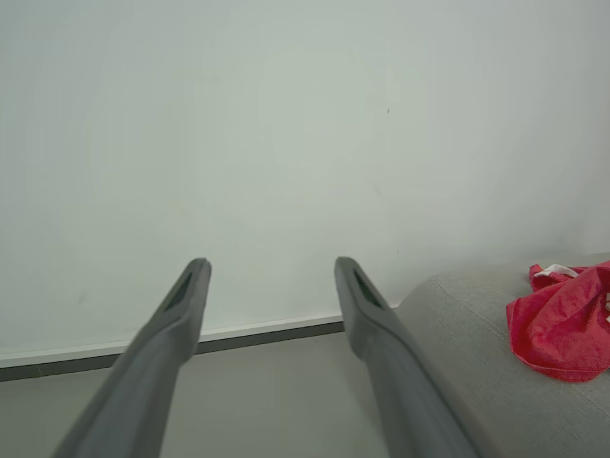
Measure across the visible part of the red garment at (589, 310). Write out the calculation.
True size ≈ 14.2 cm
Opposite edges: (589, 267), (589, 380)
Size in pixels = 380 − 267 = 113 px
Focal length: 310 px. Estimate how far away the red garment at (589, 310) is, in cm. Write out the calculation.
Distance from the camera = focal length × true size ÷ size in pixels = 310 × 14.2 ÷ 113 = 39.0 cm
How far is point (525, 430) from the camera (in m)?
0.397
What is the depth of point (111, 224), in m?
0.567
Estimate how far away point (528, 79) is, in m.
0.717
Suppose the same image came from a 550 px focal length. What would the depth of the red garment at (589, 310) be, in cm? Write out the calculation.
Distance from the camera = focal length × true size ÷ size in pixels = 550 × 14.2 ÷ 113 = 69.1 cm
